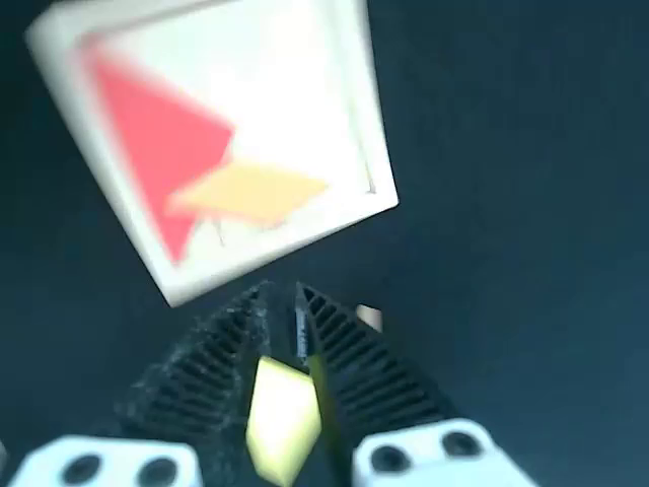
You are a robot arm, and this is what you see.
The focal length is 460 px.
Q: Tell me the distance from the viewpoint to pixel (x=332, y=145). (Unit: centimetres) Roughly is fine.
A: About 23 centimetres from the camera.
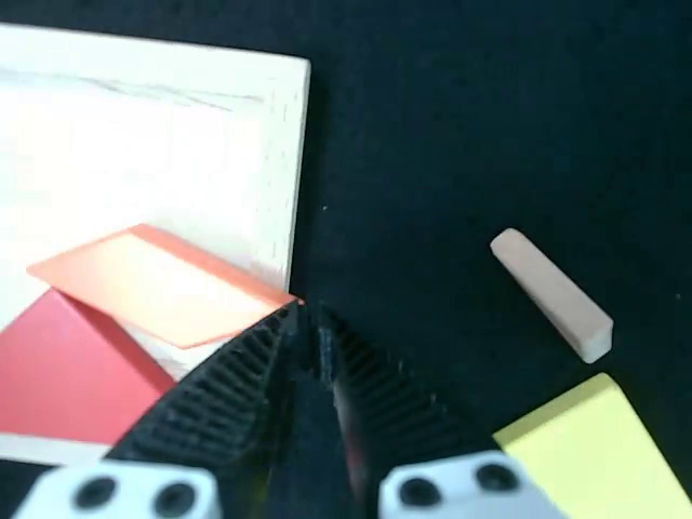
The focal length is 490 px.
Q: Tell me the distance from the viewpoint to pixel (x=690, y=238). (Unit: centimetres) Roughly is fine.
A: About 14 centimetres from the camera.
